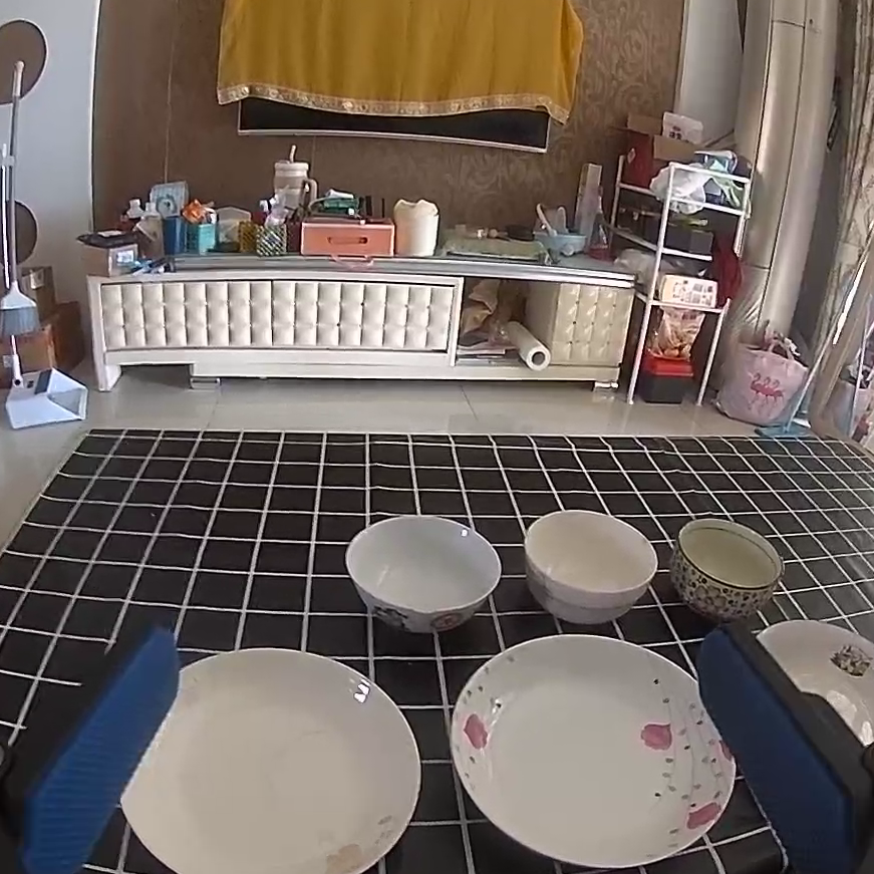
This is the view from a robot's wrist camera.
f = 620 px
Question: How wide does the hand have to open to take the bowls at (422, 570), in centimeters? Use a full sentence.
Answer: The span of the bowls at (422, 570) from edge to edge is 11.6 centimeters.

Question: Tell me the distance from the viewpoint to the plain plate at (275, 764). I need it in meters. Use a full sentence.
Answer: Relative to the camera, the plain plate at (275, 764) sits at a depth of 0.336 meters.

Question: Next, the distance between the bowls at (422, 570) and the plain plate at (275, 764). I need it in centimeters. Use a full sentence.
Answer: The straight-line distance between the bowls at (422, 570) and the plain plate at (275, 764) is 20.8 centimeters.

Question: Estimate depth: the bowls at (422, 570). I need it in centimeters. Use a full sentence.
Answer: Relative to the camera, the bowls at (422, 570) sits at a depth of 49.9 centimeters.

